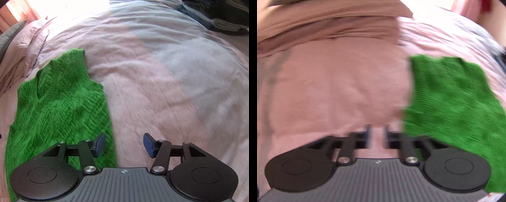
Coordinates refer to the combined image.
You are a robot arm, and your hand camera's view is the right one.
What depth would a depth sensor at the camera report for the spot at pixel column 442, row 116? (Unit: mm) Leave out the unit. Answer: 207
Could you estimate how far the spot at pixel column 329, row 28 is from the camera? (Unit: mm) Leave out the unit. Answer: 303
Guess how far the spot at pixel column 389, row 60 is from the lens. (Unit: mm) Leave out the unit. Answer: 280
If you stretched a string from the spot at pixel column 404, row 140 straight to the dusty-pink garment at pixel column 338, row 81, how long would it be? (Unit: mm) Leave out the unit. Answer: 207
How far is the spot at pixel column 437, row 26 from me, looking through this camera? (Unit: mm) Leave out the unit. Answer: 444
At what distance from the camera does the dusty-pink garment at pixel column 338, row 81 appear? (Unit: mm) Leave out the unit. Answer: 245
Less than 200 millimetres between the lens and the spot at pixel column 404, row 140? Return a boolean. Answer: true
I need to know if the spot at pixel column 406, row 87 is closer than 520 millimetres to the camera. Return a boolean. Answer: true
